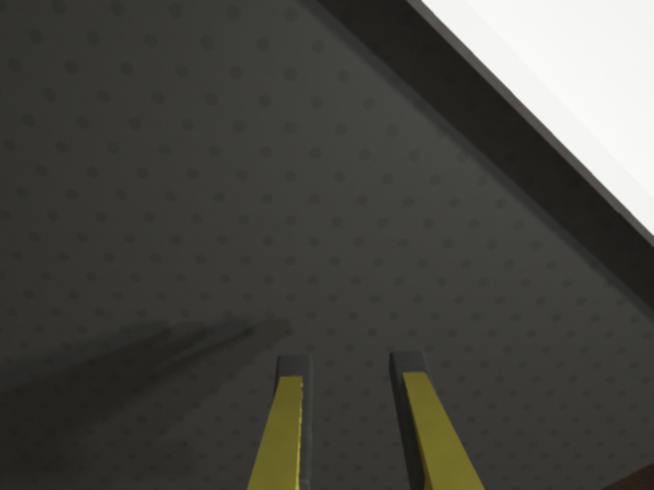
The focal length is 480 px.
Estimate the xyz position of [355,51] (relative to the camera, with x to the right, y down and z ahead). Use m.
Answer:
(0.009, -0.059, 0.144)

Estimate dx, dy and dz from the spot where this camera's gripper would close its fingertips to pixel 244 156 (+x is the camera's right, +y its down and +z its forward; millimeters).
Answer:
(-34, -62, 25)

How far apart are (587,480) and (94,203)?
263 mm

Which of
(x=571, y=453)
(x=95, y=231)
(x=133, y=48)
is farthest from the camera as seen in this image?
(x=571, y=453)

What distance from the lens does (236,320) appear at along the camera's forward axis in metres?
0.190

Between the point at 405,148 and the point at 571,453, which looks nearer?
the point at 405,148

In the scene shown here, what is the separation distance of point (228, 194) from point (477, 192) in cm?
8.7

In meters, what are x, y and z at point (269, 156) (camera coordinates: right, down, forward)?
(-0.019, -0.029, 0.159)

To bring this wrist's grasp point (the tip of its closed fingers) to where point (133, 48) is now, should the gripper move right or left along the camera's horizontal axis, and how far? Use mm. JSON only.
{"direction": "left", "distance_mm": 64}

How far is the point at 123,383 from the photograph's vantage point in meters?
0.203

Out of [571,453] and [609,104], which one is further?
[571,453]

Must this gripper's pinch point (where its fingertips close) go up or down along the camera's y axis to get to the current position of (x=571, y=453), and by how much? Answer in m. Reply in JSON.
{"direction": "down", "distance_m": 0.069}

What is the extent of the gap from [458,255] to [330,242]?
48 mm

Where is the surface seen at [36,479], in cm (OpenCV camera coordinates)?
(-14.0, 11.3, 23.0)

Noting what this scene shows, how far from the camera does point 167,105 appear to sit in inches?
5.91

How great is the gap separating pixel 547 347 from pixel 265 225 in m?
0.129

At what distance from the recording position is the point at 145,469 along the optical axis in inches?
9.01

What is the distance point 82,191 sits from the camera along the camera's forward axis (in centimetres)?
16.3

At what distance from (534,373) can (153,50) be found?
19.3 centimetres

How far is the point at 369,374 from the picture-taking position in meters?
0.205

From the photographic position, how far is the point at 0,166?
15.8 cm

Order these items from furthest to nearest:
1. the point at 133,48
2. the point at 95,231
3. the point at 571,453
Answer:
the point at 571,453, the point at 95,231, the point at 133,48

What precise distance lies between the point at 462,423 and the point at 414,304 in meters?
0.073

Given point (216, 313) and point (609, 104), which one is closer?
point (609, 104)

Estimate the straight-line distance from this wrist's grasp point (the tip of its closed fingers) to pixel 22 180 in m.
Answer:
0.125

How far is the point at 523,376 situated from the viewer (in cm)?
20.8

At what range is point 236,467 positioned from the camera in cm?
23.0
